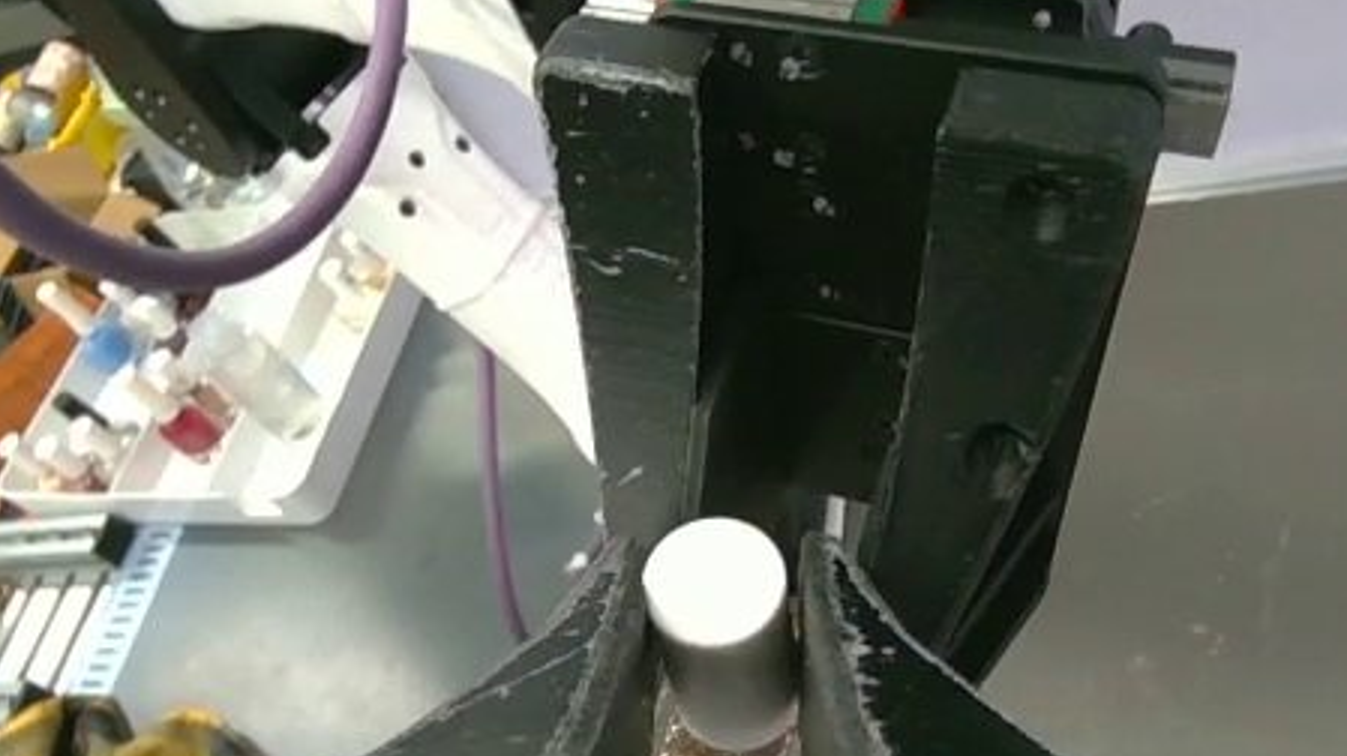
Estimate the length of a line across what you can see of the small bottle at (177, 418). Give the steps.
Real span: about 7.0 cm
Edge pixels: (133, 383), (215, 449)
Span in pixels = sqrt((215 - 133)^2 + (449 - 383)^2) = 105 px
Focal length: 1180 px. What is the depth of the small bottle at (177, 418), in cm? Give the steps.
Depth = focal length * real span / span in pixels = 1180 * 7.0 / 105 = 78.7 cm
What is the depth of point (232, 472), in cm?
77.9
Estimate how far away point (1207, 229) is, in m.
0.679
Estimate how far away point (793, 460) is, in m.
0.194
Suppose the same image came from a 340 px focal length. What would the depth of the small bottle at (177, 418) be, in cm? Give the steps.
Depth = focal length * real span / span in pixels = 340 * 7.0 / 105 = 22.7 cm
